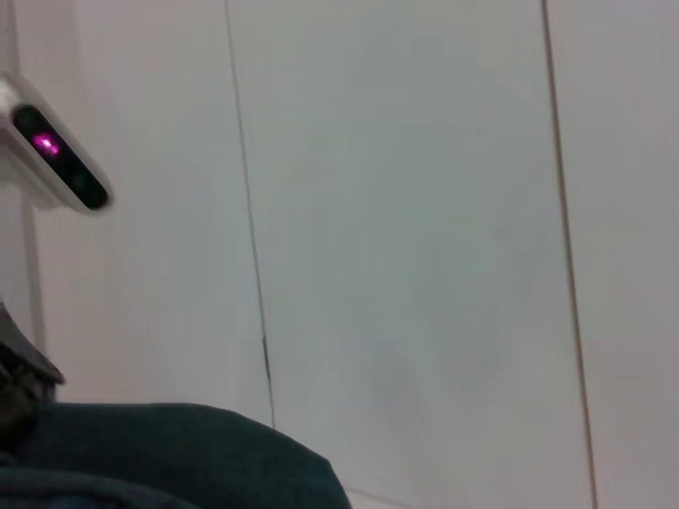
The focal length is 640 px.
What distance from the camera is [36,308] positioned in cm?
126.7

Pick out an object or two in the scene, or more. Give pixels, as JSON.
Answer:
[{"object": "pink light", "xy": [42, 140]}]

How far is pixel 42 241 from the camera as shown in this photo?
1214 millimetres

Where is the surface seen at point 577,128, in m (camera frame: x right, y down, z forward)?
(0.155, -0.086, 0.434)

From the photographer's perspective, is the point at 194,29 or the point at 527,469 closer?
the point at 527,469

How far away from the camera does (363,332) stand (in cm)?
60.4

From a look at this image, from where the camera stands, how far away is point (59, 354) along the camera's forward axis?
1199 millimetres

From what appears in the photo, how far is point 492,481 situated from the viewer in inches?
20.27

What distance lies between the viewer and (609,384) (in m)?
0.436

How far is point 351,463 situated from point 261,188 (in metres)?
0.302

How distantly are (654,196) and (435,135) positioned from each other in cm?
17.9

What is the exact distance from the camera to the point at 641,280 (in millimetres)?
413

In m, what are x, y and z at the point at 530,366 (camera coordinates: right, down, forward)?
(0.137, 0.081, 0.478)

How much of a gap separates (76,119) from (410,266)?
28.84 inches

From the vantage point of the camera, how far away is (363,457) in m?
0.622

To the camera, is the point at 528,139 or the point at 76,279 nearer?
the point at 528,139

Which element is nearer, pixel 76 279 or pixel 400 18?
pixel 400 18

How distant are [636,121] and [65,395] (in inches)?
43.39
